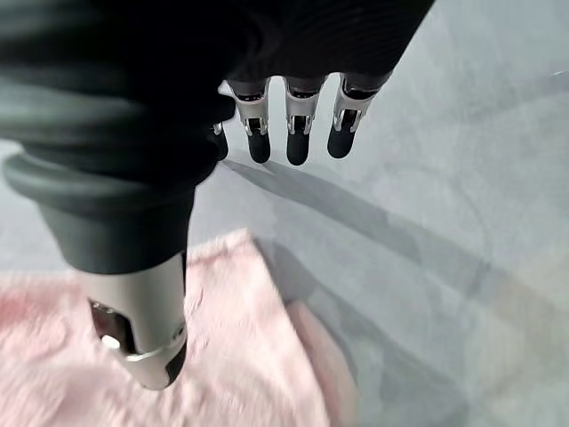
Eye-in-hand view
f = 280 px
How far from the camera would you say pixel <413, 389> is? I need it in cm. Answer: 27.4cm
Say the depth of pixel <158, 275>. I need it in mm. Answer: 71mm
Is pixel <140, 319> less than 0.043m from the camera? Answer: No
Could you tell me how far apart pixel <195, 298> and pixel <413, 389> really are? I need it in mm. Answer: 238mm
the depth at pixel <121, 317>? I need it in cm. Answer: 7.2cm
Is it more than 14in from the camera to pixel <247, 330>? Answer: No
